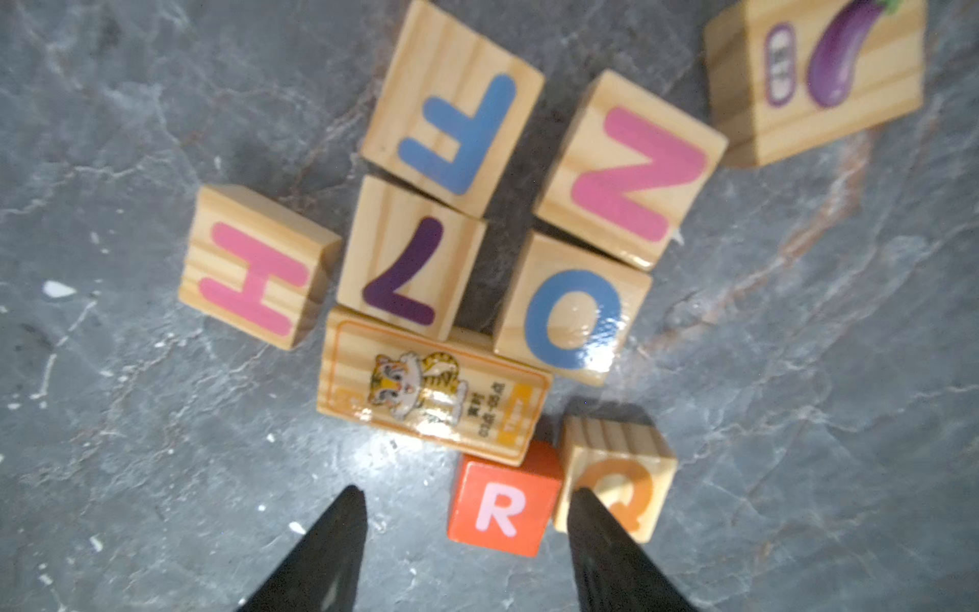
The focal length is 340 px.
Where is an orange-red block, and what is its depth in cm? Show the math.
Pixel: (505, 500)
Opposite edges: (456, 482), (555, 503)
Size in the image = sqrt((555 - 456)**2 + (503 - 482)**2) = 101 px
Physical size ~ 3.0 cm
Distance = focal length * physical size / size in the image = 340 * 3.0 / 101 = 10.1 cm
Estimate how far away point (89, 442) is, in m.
0.12
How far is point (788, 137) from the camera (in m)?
0.07
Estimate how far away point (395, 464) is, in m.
0.12
